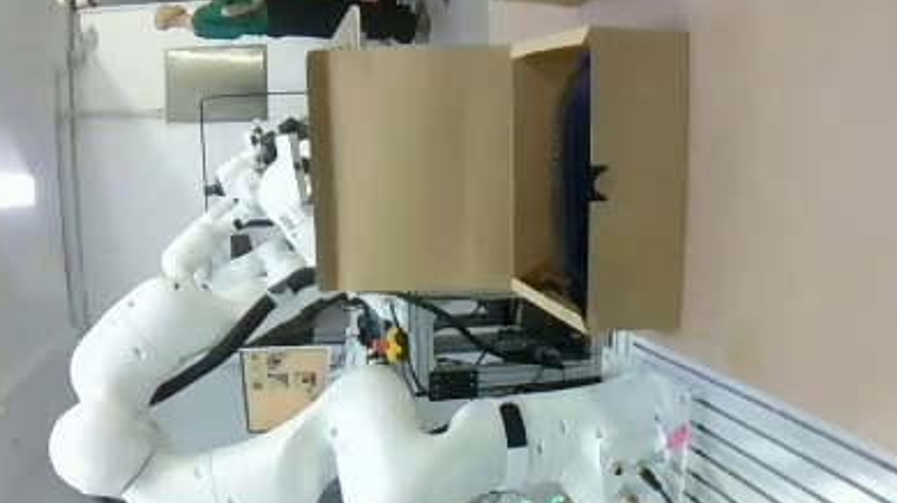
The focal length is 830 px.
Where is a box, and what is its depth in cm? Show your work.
Pixel: (432, 139)
Edge pixels: (498, 47), (498, 289)
Size in the image = 289 - 47 = 242 px
True size ≈ 24.9 cm
Distance = focal length · true size / size in the image = 830 · 24.9 / 242 = 85.4 cm
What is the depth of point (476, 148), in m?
0.823
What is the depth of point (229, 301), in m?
1.075
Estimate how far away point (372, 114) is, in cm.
82.5
